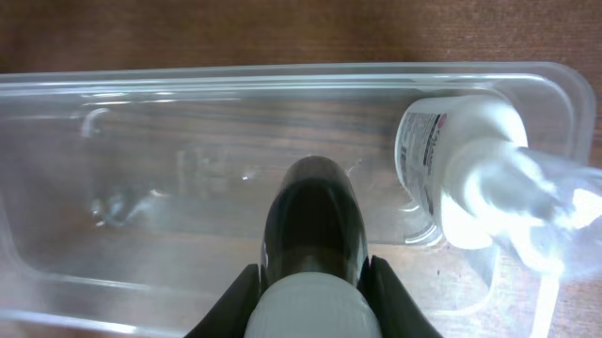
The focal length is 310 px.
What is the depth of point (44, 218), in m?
0.279
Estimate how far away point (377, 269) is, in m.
0.084
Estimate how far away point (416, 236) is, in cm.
23.0
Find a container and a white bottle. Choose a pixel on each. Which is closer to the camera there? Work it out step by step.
Container: at (149, 154), depth: about 24.9 cm
White bottle: at (456, 130), depth: about 12.0 cm
Depths: 12.0 < 24.9
Closer: white bottle
